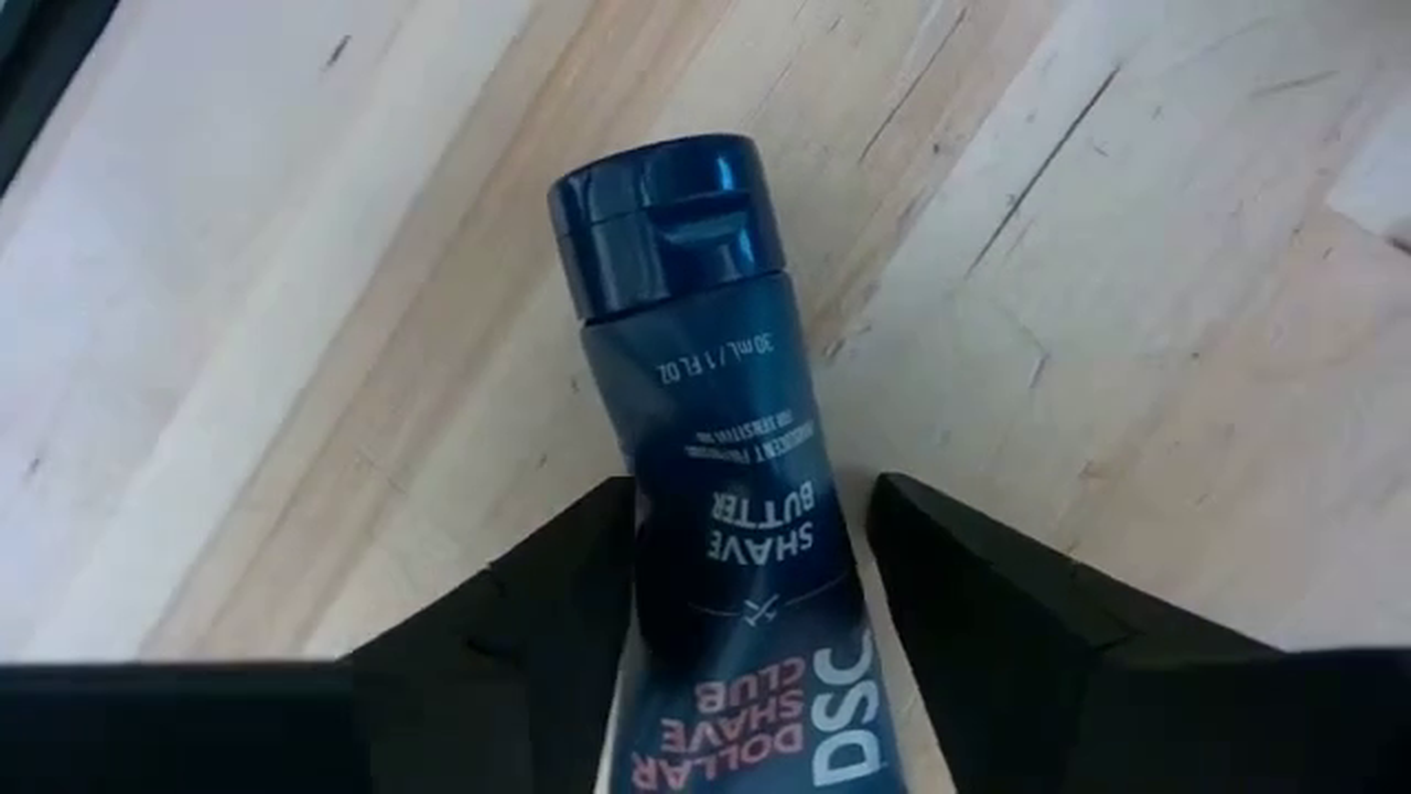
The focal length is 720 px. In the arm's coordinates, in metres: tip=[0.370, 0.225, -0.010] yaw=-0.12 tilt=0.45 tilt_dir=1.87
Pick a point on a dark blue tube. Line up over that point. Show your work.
Dark blue tube: at (711, 486)
Spot straight below the gripper: (772, 517)
Offset right in the image: about -0.005 m
Offset up in the image: about 0.006 m
Image right, in the arm's axes = (cos(yaw), sin(yaw)) = (cos(-0.12), sin(-0.12)) = (0.993, -0.120)
Image up, in the arm's axes = (-sin(yaw), cos(yaw)) = (0.120, 0.993)
Move = offset right * image right + offset up * image up = -0.005 * (0.993, -0.120) + 0.006 * (0.120, 0.993) = (-0.004, 0.007) m
Goal = tip + move = (0.370, 0.225) + (-0.004, 0.007) = (0.366, 0.232) m
Length of the move = sqrt((-0.004)^2 + 0.007^2) = 0.008 m
Lined up before moving (within 0.02 m)? 0.008 < 0.02, so yes
